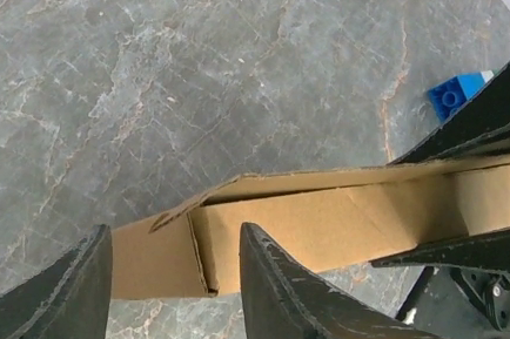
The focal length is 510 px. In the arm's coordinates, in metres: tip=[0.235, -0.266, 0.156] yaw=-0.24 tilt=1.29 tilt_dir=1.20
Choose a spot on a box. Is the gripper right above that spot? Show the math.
Box: at (347, 217)
Spot straight below the gripper: (65, 300)
Error right in the image ~ 0.076 m
Error up in the image ~ 0.018 m
Image right, in the arm's axes = (cos(yaw), sin(yaw)) = (cos(-0.24), sin(-0.24)) = (0.971, -0.238)
Image up, in the arm's axes = (-sin(yaw), cos(yaw)) = (0.238, 0.971)
Move = error right * image right + error up * image up = 0.076 * (0.971, -0.238) + 0.018 * (0.238, 0.971) = (0.078, -0.001) m
New position = tip + move = (0.235, -0.266) + (0.078, -0.001) = (0.313, -0.267) m
Distance to move = sqrt(0.078**2 + (-0.001)**2) = 0.078 m
Lined up (within 0.02 m)? 0.078 >= 0.02, so no
